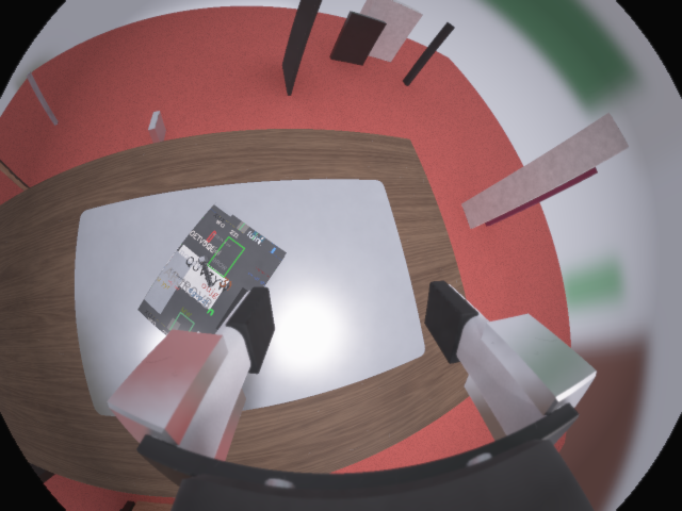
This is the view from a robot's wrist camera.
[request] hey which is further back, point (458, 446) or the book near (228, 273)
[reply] Point (458, 446).
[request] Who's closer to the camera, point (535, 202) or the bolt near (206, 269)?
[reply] The bolt near (206, 269).
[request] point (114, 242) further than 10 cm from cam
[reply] Yes.
